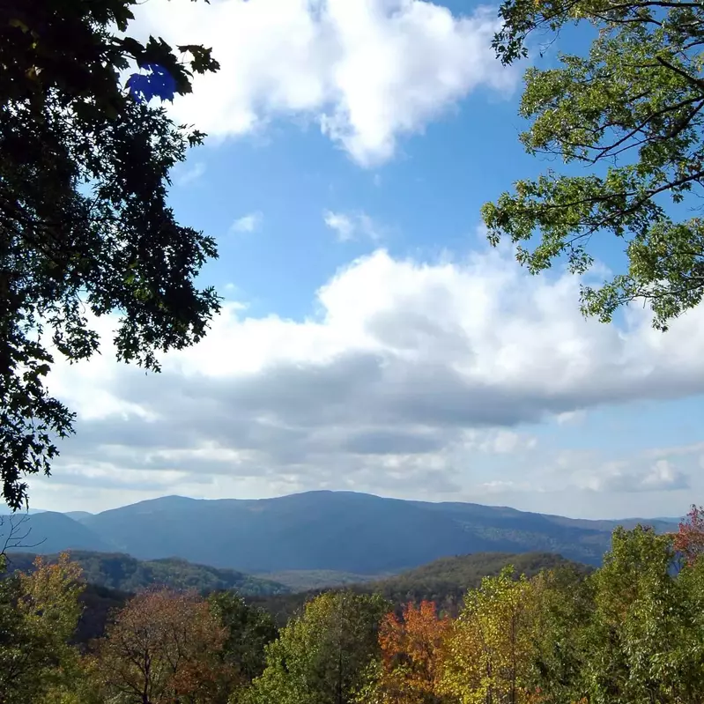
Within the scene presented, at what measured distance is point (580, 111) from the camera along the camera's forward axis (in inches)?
388

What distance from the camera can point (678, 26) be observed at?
9.35 metres

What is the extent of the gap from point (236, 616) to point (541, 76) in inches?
1963

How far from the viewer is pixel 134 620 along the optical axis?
1276 inches

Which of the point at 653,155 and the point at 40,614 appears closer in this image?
the point at 653,155

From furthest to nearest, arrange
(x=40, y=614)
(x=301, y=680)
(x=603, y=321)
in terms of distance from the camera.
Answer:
(x=40, y=614)
(x=301, y=680)
(x=603, y=321)

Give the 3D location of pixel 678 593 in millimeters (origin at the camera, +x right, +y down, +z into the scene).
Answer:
(9067, 6697, 16141)

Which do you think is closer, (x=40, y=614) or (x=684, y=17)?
(x=684, y=17)

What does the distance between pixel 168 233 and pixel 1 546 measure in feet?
17.7

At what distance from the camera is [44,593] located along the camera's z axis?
39.1 metres

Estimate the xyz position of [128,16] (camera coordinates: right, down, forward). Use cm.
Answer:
(-137, -206, 357)

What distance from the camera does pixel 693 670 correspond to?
494 inches

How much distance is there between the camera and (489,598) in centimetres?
2528

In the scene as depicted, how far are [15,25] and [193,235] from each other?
7293 mm

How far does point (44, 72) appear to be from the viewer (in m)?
3.38

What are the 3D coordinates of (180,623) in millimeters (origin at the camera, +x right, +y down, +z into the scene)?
(-9919, 15667, 33594)

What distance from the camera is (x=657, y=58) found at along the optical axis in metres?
9.06

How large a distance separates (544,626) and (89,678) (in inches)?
1023

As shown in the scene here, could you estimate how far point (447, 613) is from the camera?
4659cm

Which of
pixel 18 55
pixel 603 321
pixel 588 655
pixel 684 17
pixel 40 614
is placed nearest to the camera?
pixel 18 55

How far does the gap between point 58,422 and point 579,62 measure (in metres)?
10.7

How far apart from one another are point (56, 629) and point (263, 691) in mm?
13306

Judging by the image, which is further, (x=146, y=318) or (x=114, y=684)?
(x=114, y=684)
